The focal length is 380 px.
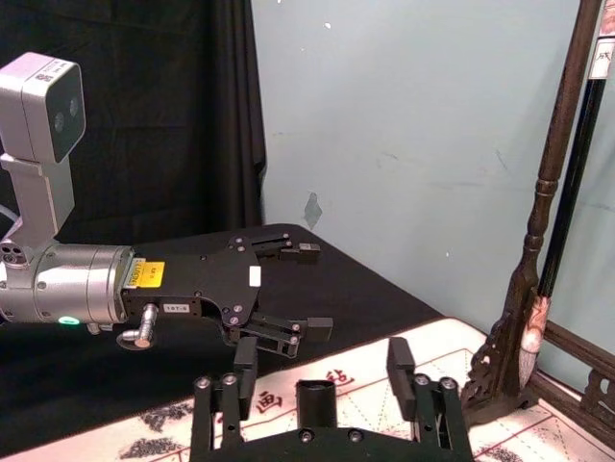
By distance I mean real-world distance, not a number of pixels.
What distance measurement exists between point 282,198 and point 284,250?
1.842ft

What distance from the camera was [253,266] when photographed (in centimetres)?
28.9

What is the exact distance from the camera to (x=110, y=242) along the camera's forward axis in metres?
0.85

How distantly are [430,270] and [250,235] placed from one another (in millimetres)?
387

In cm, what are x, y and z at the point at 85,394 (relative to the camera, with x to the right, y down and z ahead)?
(-20.2, 15.0, 34.4)

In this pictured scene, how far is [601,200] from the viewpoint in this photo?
0.32m

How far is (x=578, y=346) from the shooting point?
9.83 inches

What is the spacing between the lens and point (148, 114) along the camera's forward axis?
82.3 centimetres

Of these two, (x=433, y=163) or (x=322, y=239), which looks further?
(x=322, y=239)

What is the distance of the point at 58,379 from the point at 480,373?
0.38m

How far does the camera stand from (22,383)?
355mm

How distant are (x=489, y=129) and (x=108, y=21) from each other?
29.03 inches

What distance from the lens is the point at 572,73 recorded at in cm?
22.2

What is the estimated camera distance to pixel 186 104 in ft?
2.83

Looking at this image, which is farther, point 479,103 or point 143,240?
point 143,240

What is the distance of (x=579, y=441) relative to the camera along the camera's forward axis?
30.1 centimetres

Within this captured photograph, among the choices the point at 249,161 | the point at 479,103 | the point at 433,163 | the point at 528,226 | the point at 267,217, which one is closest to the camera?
the point at 528,226

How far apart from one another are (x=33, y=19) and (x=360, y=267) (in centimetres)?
72.8

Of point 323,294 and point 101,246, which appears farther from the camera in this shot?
point 323,294

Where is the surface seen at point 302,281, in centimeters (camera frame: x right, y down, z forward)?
(-0.4, 7.5, 56.4)

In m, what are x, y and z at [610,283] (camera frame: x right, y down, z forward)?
(0.261, 0.045, 0.320)

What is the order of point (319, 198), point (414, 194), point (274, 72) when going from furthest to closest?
point (274, 72) > point (319, 198) > point (414, 194)

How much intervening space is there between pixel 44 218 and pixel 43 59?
3.50 inches
